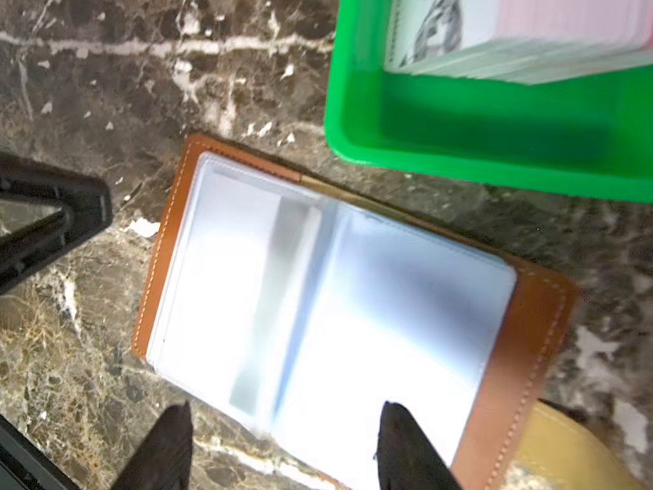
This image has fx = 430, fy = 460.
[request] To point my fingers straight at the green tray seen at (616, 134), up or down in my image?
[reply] up
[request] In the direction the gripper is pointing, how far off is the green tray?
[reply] 0.065 m
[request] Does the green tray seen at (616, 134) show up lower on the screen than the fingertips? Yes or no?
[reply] no
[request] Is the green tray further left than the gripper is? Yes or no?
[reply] no
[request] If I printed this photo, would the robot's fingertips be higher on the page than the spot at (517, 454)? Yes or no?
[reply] yes
